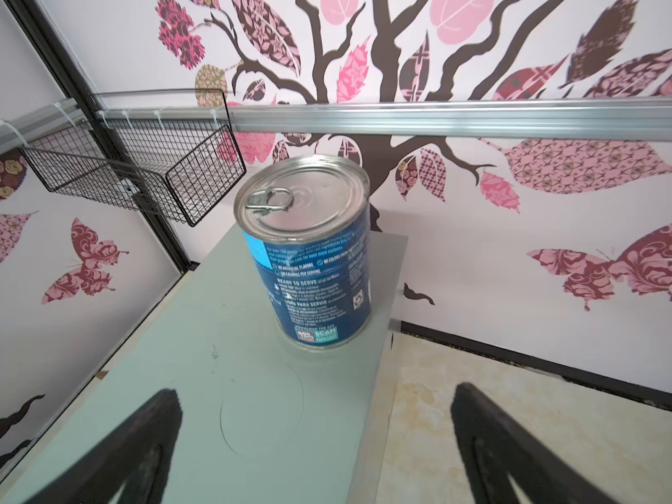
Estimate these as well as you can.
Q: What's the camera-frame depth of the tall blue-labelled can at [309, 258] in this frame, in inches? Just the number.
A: 6.1
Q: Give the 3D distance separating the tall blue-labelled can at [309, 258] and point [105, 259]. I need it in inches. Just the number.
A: 28.8
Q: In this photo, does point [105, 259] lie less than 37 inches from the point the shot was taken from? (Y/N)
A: Y
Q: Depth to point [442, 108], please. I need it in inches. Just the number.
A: 13.5
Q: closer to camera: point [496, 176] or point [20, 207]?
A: point [496, 176]
